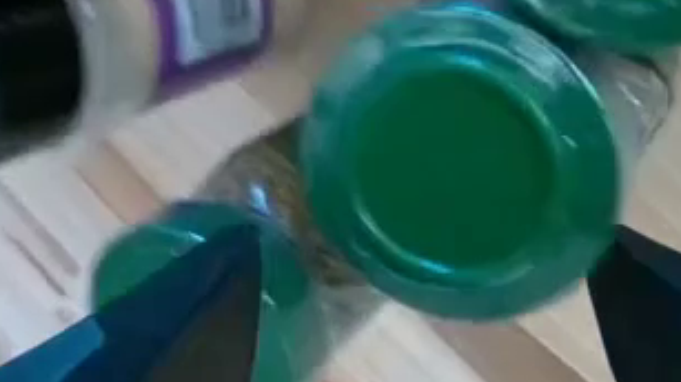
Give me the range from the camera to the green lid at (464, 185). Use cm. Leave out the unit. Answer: 9.5
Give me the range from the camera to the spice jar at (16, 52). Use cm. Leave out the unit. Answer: 13.2
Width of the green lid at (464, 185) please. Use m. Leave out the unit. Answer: 0.044
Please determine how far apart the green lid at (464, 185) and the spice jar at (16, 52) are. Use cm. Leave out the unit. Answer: 8.9
